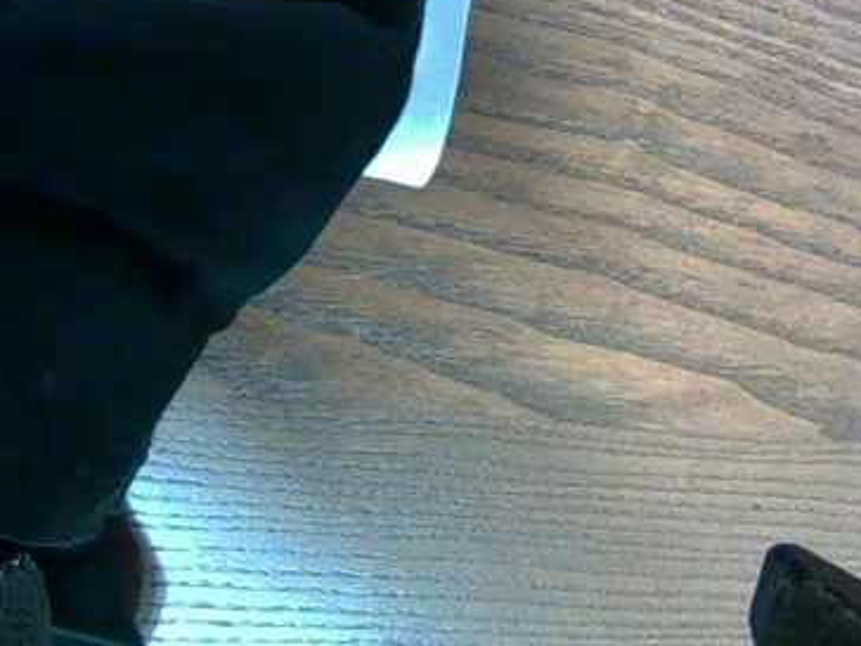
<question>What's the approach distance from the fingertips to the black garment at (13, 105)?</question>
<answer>about 4.9 centimeters</answer>
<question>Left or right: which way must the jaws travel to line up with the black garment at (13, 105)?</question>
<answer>left</answer>
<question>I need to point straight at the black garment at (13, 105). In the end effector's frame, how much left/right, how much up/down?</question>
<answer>5.6 centimeters left, then 5.0 centimeters up</answer>
